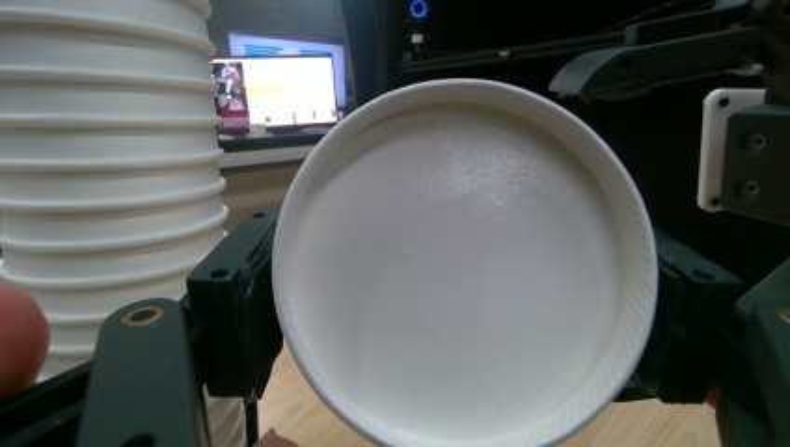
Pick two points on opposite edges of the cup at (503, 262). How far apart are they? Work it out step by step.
Actual size ~ 7.2 cm
Endpoints: (272, 262), (656, 262)
Size in pixels = 656 - 272 = 384 px
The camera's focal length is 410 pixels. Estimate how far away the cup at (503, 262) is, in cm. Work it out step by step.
Depth = focal length * actual size / size in pixels = 410 * 7.2 / 384 = 7.7 cm
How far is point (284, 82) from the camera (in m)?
2.08
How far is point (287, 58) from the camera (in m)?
2.06
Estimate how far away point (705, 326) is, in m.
0.07
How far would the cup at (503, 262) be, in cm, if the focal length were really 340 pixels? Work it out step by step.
Depth = focal length * actual size / size in pixels = 340 * 7.2 / 384 = 6.4 cm
